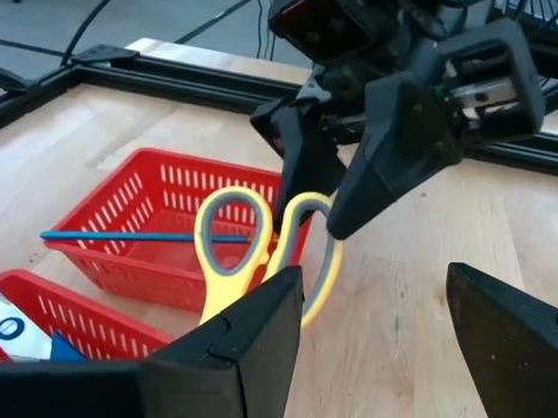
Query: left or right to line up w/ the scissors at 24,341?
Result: Left.
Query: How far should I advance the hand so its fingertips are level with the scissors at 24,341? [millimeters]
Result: 58 millimeters.
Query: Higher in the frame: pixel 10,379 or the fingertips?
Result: The fingertips.
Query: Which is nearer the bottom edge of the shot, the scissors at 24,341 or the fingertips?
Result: The scissors at 24,341.
